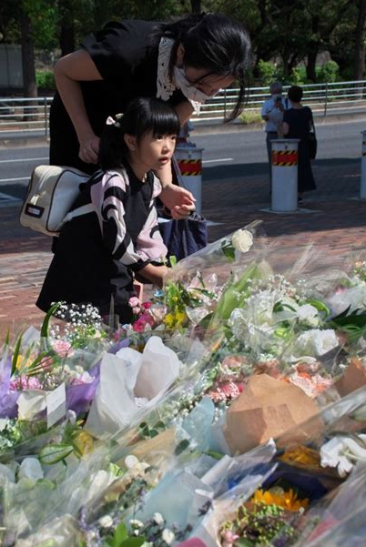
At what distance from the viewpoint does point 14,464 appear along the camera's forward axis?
1.85 metres

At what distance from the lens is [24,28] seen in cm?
2594

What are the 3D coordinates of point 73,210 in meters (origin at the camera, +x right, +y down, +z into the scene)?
(-0.44, -0.25, 3.43)

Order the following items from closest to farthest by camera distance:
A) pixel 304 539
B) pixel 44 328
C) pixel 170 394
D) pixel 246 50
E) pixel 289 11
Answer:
1. pixel 304 539
2. pixel 170 394
3. pixel 44 328
4. pixel 246 50
5. pixel 289 11

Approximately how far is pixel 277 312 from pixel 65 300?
1222 millimetres

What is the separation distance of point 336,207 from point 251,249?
8134mm

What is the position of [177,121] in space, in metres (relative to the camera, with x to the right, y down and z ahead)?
(-0.02, -0.59, 3.36)

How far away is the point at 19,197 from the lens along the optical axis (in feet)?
40.0

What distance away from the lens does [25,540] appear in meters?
1.55

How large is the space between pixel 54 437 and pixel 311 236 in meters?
7.05

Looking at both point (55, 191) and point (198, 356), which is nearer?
point (198, 356)

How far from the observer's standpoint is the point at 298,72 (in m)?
36.3

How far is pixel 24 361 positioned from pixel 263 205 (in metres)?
9.19

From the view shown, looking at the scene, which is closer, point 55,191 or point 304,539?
point 304,539

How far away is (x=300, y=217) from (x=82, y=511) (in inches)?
346

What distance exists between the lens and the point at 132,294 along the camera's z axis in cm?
338

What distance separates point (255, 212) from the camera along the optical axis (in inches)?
421

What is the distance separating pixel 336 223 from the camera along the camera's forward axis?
31.8 feet

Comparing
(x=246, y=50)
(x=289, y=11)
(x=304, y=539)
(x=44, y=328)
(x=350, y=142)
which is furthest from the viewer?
(x=289, y=11)

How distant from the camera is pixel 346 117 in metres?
25.9

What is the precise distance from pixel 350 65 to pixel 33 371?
3936 centimetres

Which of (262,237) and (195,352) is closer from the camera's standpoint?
(195,352)

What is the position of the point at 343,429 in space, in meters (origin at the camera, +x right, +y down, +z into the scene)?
(0.32, 0.31, 1.70)
